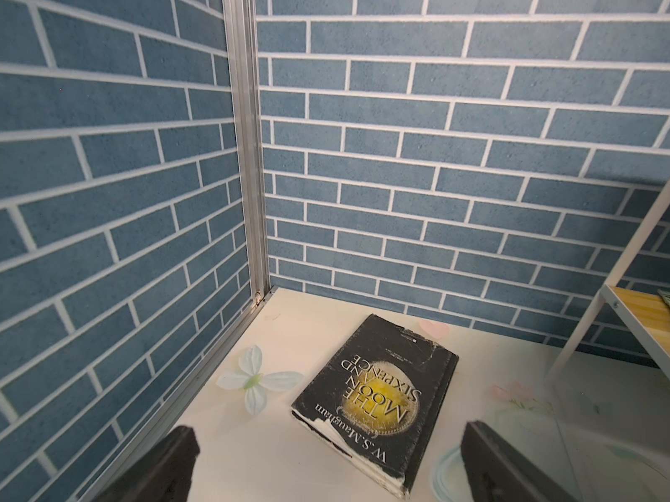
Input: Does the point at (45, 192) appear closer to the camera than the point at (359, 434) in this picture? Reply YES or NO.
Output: YES
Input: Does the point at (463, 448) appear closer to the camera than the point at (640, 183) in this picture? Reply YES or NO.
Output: YES
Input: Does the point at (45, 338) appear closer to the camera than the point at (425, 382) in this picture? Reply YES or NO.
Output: YES
